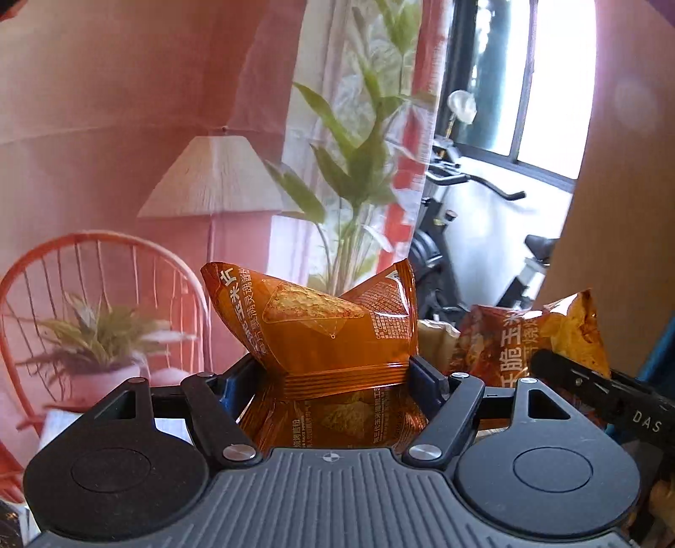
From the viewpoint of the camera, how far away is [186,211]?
1.359 feet

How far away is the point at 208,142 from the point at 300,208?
0.20m

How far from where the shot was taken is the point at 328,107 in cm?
46.9

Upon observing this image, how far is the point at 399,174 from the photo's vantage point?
0.64 metres

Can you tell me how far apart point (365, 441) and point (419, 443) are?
0.06 m

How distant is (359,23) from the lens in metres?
0.41

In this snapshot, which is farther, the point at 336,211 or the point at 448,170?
the point at 448,170

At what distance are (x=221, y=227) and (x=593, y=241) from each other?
0.67m

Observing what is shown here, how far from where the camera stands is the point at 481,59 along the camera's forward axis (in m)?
1.40

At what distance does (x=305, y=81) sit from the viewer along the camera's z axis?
0.42 m

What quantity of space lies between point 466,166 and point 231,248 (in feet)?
4.68

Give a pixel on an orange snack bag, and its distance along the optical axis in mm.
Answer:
(312,329), 117 mm

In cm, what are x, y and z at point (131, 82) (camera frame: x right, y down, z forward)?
(-25.2, -25.4, 27.8)

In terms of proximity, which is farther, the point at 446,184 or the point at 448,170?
the point at 448,170

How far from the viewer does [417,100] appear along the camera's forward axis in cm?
57.3

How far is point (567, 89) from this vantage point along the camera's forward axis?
951mm

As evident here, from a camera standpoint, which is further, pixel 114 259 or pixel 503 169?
pixel 503 169

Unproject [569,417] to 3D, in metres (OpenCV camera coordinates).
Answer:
(0.067, 0.038, 0.064)
